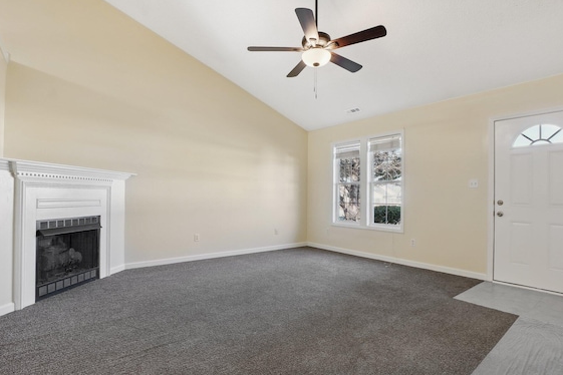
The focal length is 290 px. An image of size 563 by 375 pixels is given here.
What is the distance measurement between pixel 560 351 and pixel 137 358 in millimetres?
2964

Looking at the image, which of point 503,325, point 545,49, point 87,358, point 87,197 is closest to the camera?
point 87,358

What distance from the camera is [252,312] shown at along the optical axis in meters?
2.72

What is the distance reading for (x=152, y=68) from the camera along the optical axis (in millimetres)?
4512

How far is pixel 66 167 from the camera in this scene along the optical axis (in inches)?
128

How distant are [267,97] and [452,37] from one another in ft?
10.5

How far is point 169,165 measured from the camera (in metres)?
4.66

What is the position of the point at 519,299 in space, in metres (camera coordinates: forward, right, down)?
(3.09, 2.59, 1.22)

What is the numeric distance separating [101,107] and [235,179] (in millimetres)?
2297

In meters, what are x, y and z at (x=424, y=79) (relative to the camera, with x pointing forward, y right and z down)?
(3.91, 1.95, -1.47)

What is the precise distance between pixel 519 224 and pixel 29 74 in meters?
6.29

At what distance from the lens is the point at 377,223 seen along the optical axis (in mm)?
5198

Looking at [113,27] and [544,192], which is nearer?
[544,192]

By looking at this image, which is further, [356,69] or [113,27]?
[113,27]

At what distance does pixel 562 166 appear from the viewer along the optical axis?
127 inches

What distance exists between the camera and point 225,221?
17.1 ft

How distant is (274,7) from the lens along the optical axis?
11.2 ft

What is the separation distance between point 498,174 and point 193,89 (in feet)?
15.4

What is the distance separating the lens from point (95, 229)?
3.78 meters

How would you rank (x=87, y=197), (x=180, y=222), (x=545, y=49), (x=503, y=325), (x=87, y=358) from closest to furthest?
(x=87, y=358) → (x=503, y=325) → (x=545, y=49) → (x=87, y=197) → (x=180, y=222)

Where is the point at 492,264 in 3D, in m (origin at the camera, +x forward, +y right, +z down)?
(3.73, 2.76, 1.01)

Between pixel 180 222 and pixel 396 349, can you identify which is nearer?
pixel 396 349

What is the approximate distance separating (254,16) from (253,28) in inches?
8.1
